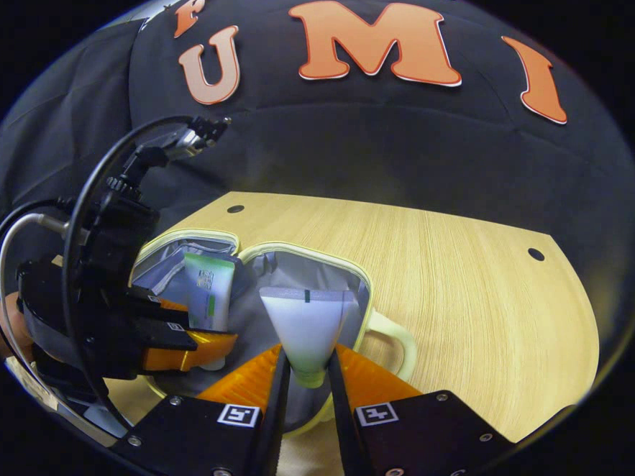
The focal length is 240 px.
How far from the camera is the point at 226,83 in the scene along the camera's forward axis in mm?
472

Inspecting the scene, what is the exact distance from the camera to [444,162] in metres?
0.447

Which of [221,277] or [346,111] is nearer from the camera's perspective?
[221,277]

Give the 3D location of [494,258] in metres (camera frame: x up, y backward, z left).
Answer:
(-0.045, -0.394, -0.387)

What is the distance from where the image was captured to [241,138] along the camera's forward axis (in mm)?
593

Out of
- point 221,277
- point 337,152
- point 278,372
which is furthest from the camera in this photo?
point 337,152

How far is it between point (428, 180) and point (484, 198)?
0.157 m

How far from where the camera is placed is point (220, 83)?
1.551ft

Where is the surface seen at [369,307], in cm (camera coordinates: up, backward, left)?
(-8.8, -24.4, -6.0)

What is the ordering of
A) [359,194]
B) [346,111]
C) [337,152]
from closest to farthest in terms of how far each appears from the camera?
[346,111], [337,152], [359,194]

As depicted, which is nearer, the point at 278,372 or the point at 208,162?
the point at 278,372

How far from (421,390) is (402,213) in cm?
47.4

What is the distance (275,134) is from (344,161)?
20.1 cm

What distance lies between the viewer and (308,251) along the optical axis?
0.339 metres

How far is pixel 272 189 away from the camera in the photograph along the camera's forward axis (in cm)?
69.1

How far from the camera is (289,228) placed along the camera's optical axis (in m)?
0.535

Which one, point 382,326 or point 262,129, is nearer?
point 382,326

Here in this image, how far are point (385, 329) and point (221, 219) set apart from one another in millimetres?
526

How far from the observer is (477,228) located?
1.632 feet

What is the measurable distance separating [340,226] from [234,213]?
31.0 cm

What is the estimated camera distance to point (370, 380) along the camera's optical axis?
88 millimetres

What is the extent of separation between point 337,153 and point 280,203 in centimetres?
23.0

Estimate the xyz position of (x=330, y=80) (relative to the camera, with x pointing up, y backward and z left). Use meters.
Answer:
(0.406, -0.407, -0.036)
